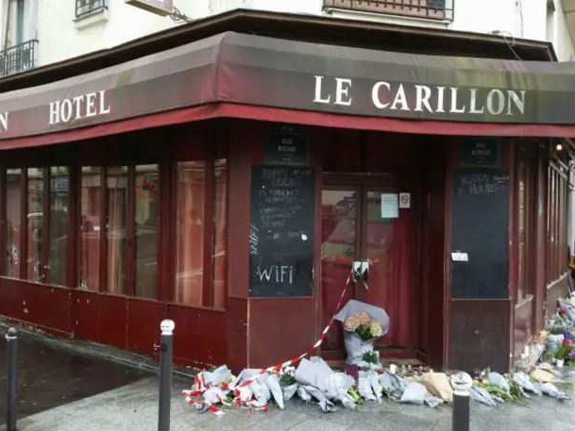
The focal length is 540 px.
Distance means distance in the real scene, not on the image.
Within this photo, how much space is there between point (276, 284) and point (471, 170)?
102 inches

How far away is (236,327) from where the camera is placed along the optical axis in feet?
19.4

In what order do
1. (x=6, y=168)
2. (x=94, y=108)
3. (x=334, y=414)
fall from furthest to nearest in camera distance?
1. (x=6, y=168)
2. (x=94, y=108)
3. (x=334, y=414)

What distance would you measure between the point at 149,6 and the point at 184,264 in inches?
121

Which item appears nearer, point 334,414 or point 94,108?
point 334,414

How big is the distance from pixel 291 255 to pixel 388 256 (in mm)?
1554

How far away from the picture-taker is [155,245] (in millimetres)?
7113

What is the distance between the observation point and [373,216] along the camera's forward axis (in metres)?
6.82

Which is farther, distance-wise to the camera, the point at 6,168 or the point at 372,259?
the point at 6,168

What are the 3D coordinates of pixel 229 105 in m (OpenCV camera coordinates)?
(-0.53, -1.01, 4.95)

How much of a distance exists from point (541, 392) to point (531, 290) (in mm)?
2456

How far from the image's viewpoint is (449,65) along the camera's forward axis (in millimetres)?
5625

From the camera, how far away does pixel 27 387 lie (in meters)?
5.95

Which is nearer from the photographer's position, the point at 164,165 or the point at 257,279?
the point at 257,279

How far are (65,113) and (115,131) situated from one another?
1.09 m

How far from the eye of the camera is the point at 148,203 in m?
7.23

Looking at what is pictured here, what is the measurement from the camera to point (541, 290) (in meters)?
8.64

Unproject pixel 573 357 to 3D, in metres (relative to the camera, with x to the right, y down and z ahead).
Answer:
(3.80, 1.89, 7.18)

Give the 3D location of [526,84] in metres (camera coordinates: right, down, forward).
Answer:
(2.47, -1.36, 5.61)

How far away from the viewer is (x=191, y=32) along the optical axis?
19.9 ft

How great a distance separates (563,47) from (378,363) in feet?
25.7

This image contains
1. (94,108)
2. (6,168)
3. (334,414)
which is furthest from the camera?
(6,168)

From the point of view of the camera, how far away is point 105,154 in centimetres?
775
